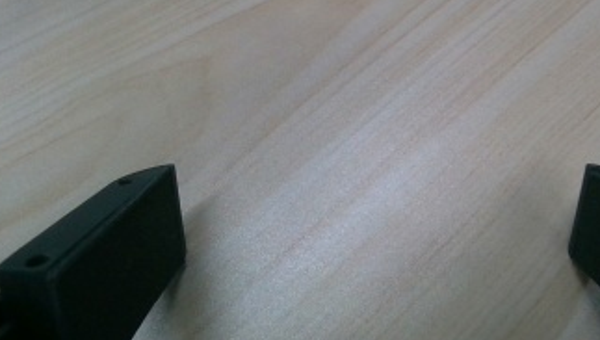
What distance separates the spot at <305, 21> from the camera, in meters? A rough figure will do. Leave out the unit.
0.17
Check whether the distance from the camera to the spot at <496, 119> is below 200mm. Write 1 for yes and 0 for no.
1
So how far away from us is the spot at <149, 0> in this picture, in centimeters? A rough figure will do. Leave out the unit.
18
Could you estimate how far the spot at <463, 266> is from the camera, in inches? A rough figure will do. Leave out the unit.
5
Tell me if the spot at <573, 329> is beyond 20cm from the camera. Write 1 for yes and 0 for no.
0
